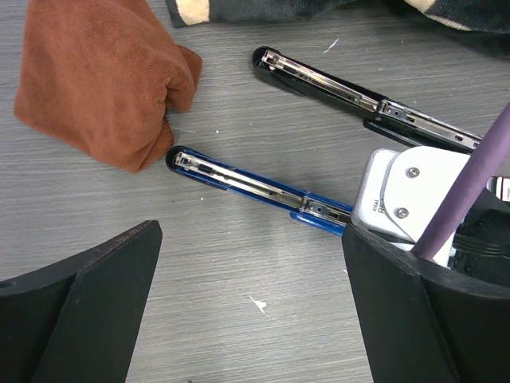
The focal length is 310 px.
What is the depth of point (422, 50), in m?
0.354
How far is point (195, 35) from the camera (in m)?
0.335
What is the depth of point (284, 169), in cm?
33.7
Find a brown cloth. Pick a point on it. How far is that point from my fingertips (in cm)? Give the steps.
Where the fingertips would meet: at (250, 228), depth ≈ 14.9 cm
Brown cloth: at (105, 69), depth ≈ 24.8 cm
Forward = object depth − fingertip depth = 24.8 − 14.9 = 9.9 cm
Right of the fingertips ≈ -11.8 cm
Down from the fingertips ≈ -11.5 cm
Total distance = √(forward² + right² + down²) = √(9.9² + (-11.8)² + (-11.5)²) = 19.2 cm
